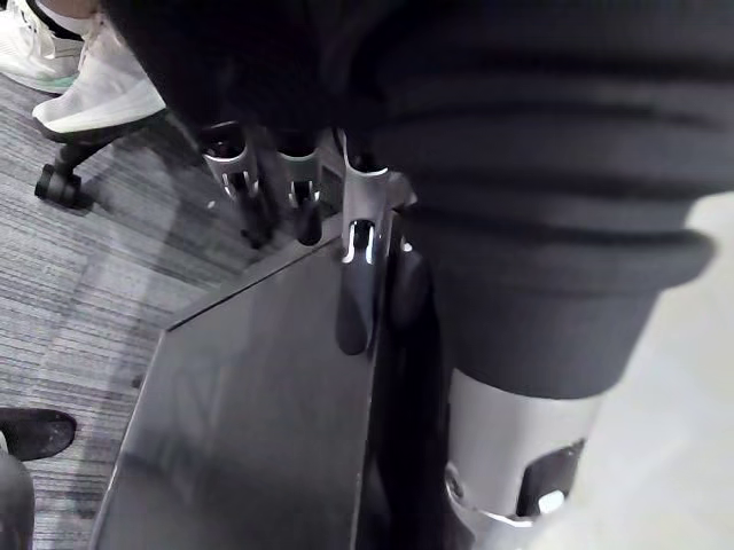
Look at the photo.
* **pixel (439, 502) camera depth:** 0.09 m
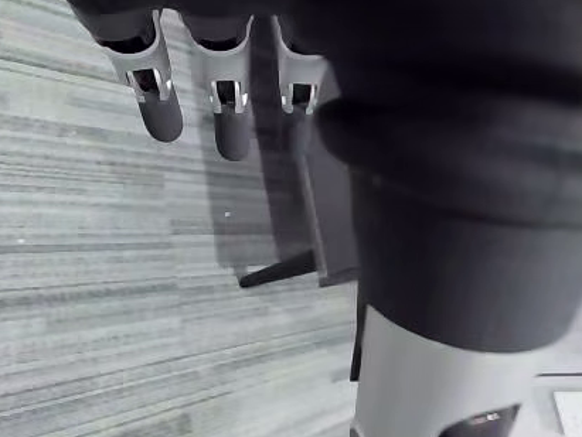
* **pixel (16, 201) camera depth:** 0.60 m
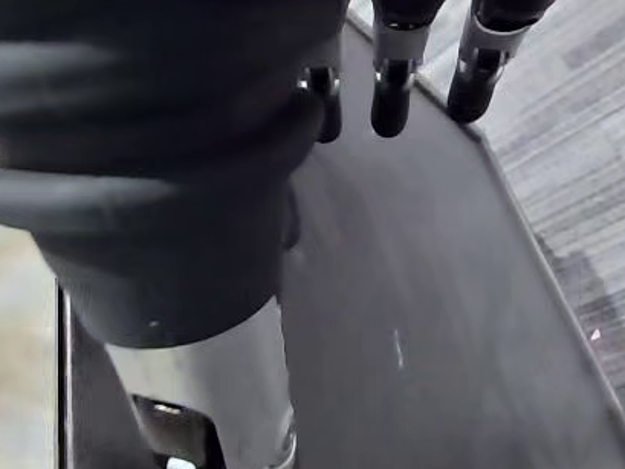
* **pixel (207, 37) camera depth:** 0.05 m
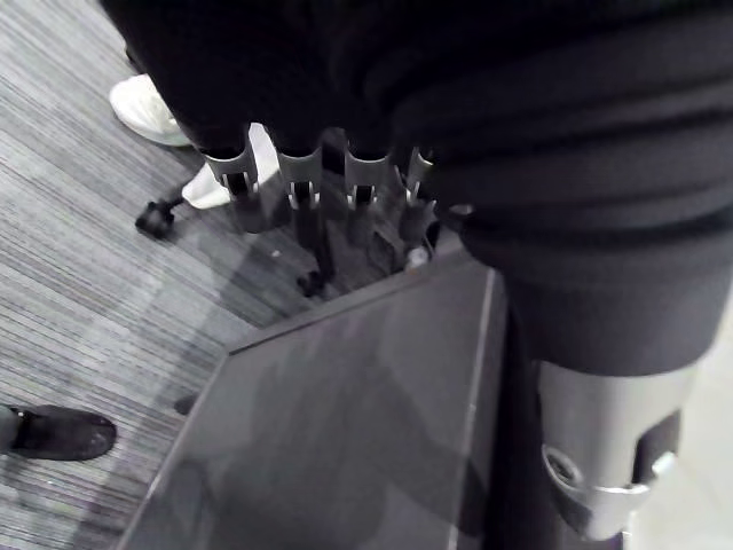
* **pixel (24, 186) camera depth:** 0.52 m
